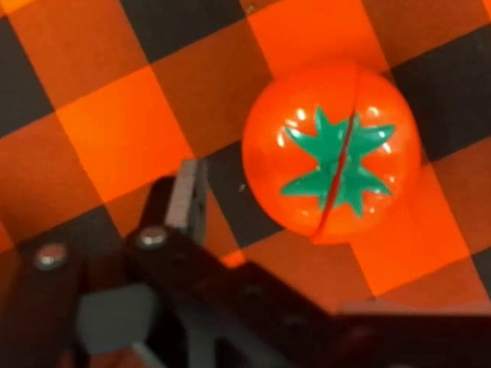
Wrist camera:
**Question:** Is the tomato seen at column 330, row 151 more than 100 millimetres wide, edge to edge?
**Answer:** no

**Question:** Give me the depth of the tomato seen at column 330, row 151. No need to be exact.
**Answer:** Close to 18 centimetres.

